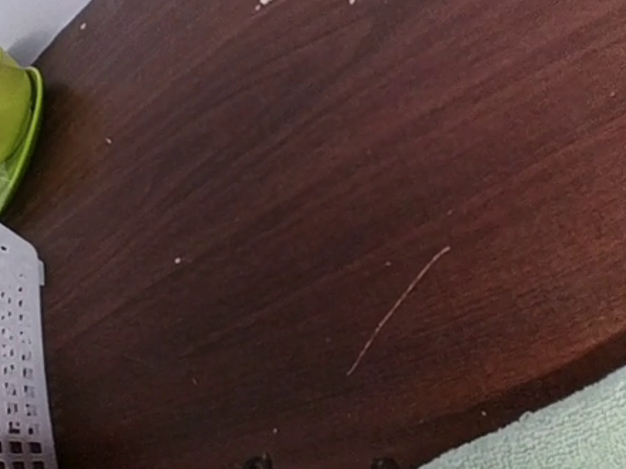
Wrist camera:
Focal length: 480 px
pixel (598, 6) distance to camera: 5.6 in
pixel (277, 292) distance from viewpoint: 7.2 in
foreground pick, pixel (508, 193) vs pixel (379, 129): pixel (508, 193)
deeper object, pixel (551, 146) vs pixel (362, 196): pixel (362, 196)
